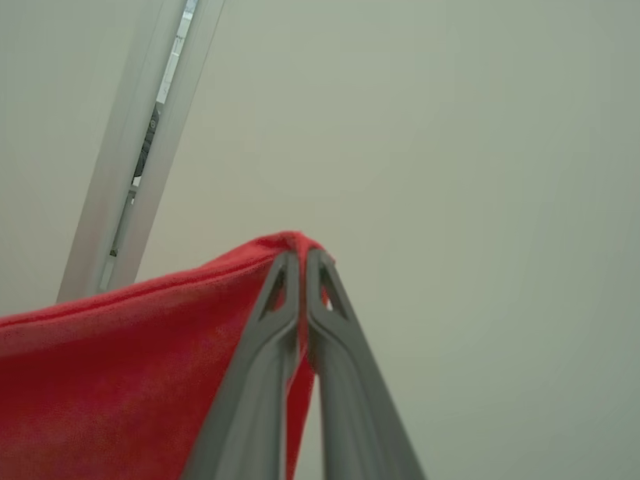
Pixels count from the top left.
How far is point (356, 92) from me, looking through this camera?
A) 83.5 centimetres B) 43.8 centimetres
B)
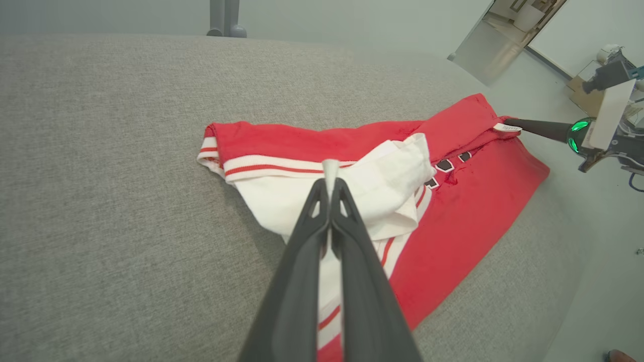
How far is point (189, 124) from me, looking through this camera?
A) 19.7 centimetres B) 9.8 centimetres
A)
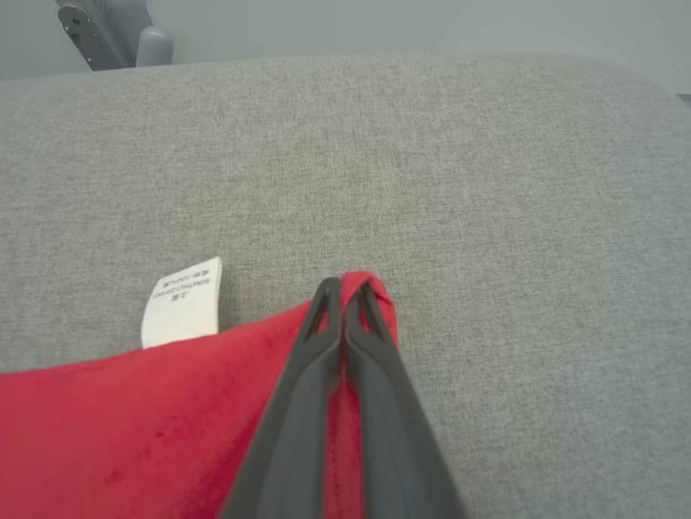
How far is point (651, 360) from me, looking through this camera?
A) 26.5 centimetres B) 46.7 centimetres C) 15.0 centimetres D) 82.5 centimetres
C)
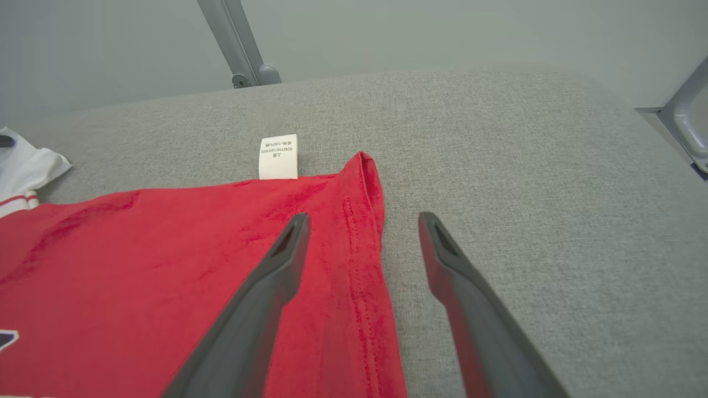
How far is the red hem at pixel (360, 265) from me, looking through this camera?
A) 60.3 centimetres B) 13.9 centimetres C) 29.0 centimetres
B)
